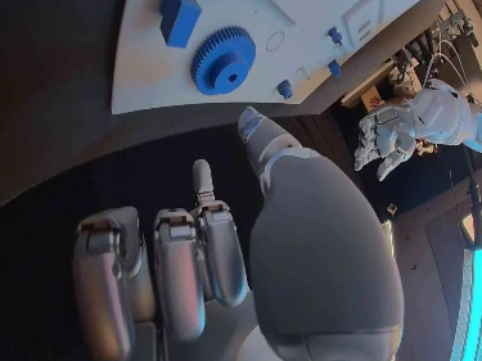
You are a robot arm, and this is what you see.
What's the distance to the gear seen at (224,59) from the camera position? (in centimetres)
It's roughly 12.3 centimetres from the lens.
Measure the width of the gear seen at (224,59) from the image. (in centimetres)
Something like 5.5 centimetres.
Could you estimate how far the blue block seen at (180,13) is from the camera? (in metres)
0.063 metres.
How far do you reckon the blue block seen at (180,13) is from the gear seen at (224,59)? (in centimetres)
Just about 6.3 centimetres.
